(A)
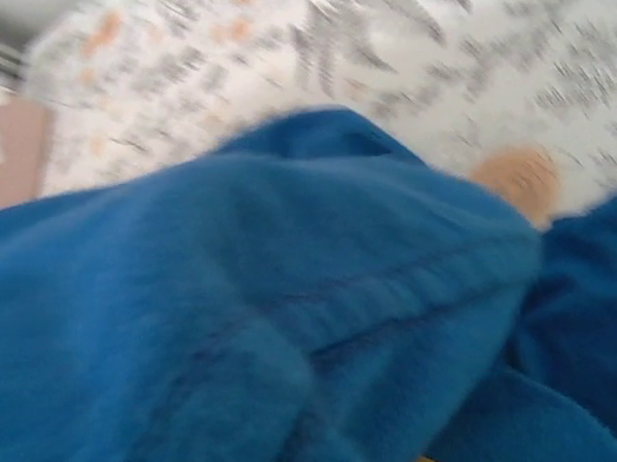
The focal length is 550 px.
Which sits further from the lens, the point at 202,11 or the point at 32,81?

As for the point at 32,81 and the point at 202,11, the farther away is the point at 32,81.

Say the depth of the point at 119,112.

The distance from the camera to the point at 119,112 comes out to 50.3 centimetres.

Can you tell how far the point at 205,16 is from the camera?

The z-distance from the camera to the point at 205,16 is 44.3 centimetres.

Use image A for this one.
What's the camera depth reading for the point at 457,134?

In camera coordinates, the point at 457,134 has a depth of 26.2 centimetres.

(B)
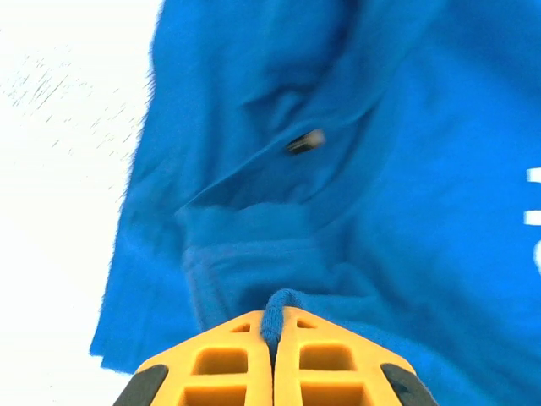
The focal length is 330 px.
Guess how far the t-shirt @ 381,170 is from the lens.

The camera is separated from the t-shirt @ 381,170 by 17.2 centimetres.

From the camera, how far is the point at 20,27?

The camera is separated from the point at 20,27 by 19.0 centimetres.

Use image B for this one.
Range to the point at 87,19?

The distance from the camera to the point at 87,19 is 19.0 centimetres.

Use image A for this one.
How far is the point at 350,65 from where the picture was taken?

The point at 350,65 has a depth from the camera of 32.0 centimetres.

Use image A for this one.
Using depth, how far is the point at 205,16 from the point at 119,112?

The point at 205,16 and the point at 119,112 sit about 12.7 centimetres from each other.

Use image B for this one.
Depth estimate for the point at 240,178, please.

The point at 240,178 is at a depth of 18.0 centimetres.

